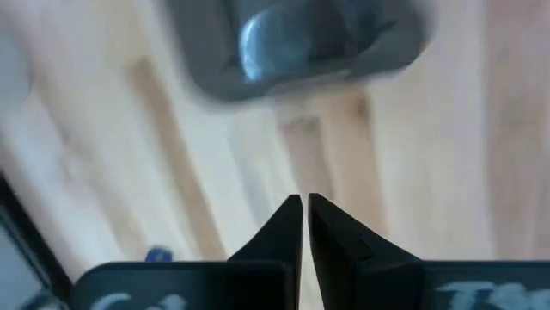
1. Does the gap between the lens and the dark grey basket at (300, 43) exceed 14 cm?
Yes
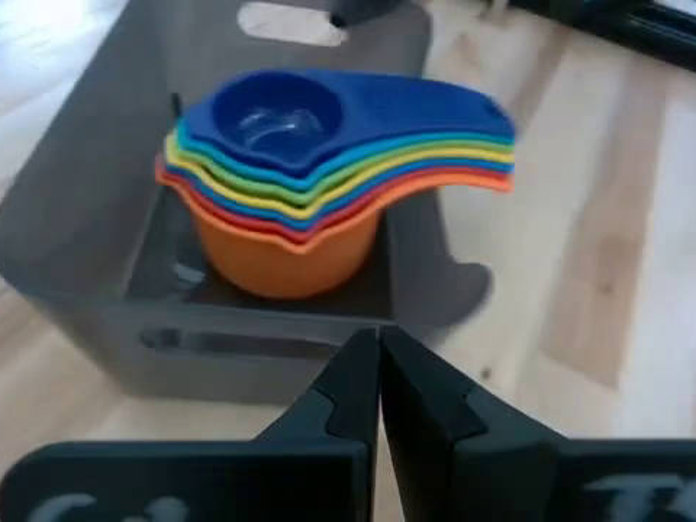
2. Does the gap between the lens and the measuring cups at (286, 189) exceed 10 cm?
Yes
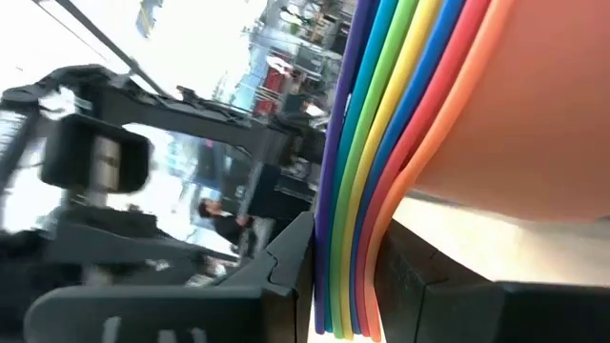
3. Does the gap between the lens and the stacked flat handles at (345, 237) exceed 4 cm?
Yes
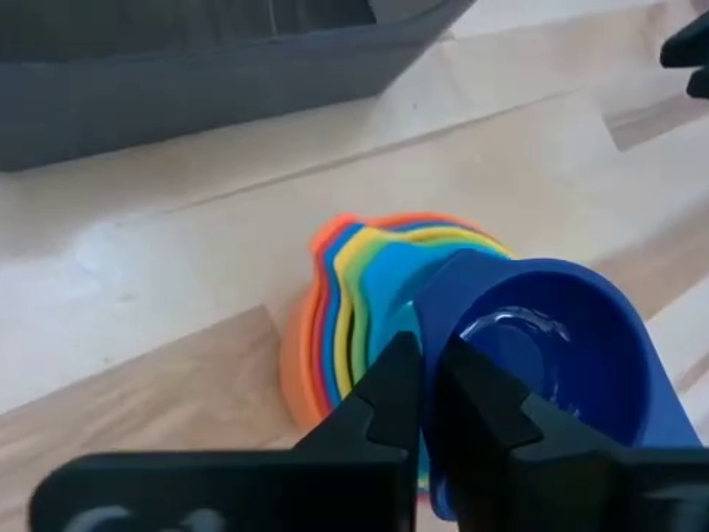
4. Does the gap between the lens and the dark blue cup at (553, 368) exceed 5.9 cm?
Yes
